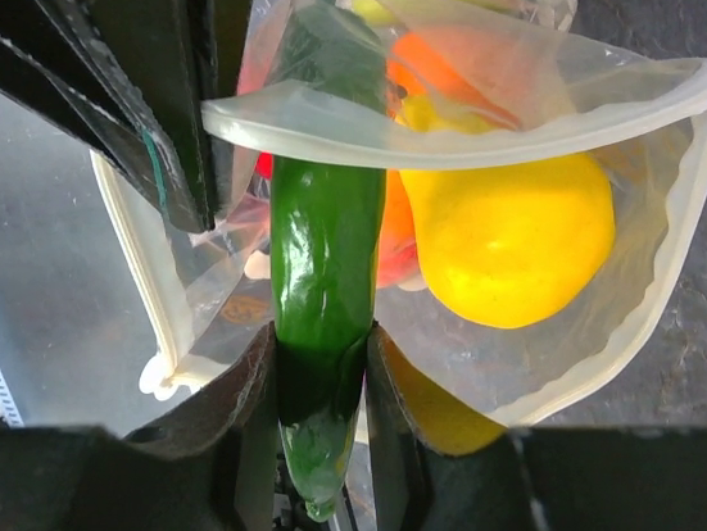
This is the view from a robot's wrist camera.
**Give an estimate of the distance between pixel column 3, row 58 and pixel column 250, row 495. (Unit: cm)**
around 9.4 cm

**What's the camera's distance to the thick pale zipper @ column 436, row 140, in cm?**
around 10.4 cm

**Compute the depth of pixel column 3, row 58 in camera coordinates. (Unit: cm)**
around 9.4 cm

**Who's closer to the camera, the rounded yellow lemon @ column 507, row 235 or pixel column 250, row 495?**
pixel column 250, row 495

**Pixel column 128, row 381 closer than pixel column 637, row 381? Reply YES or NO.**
NO

